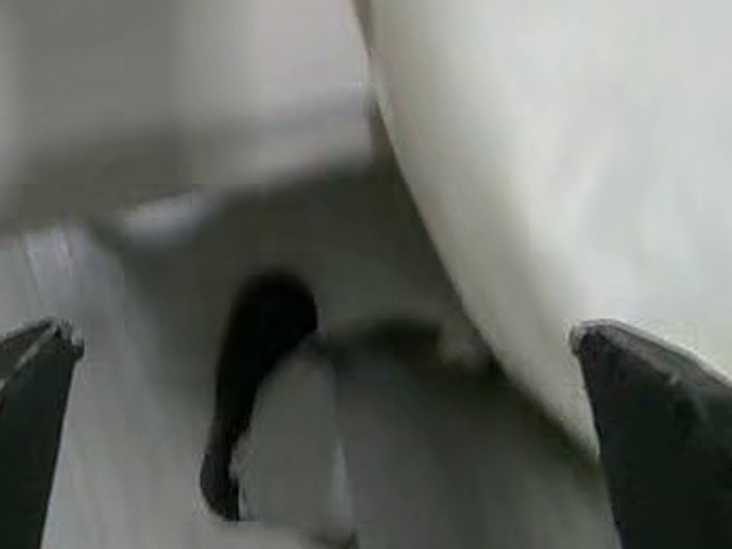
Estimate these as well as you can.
range to the surface at column 387, row 142 (inches):
8.7
range to the surface at column 20, row 72 (inches):
7.2
range to the surface at column 195, row 125 (inches):
7.8
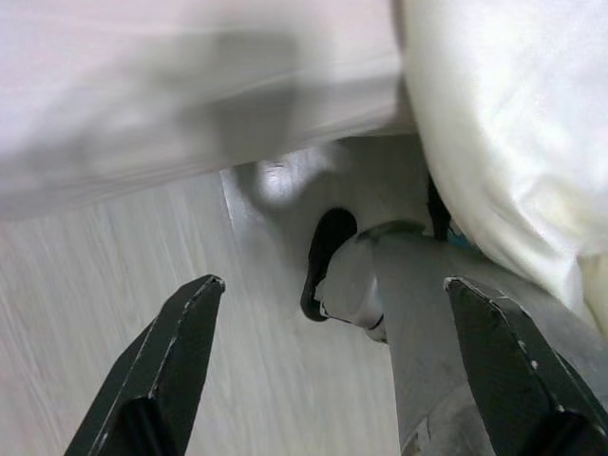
range to the surface at column 181, row 367 (inches):
3.1
range to the surface at column 192, row 100 (inches):
6.9
range to the surface at column 239, row 293 (inches):
25.0
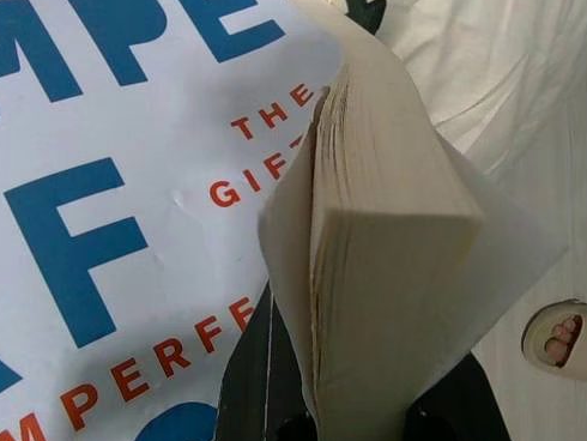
range to the surface at column 581, row 151 (inches):
29.6
range to the surface at column 483, row 119 (inches):
8.9
range to the surface at column 70, row 342 (inches):
4.0
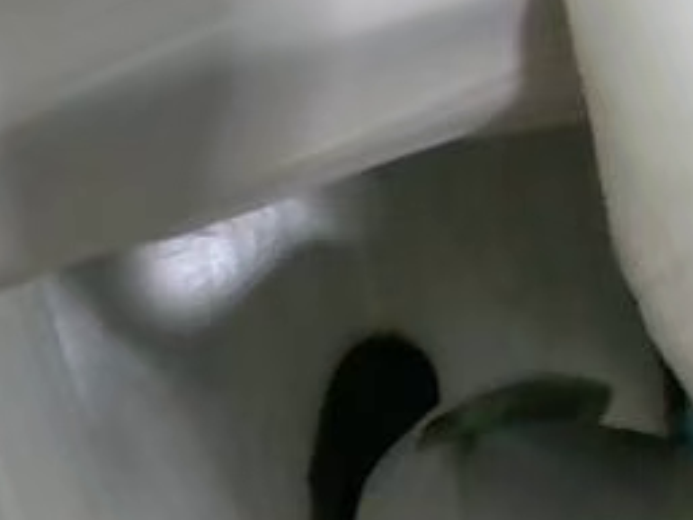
range to the surface at column 225, row 270 (inches):
24.2
range to the surface at column 395, row 22 (inches):
7.4
range to the surface at column 217, row 515 (inches):
24.7
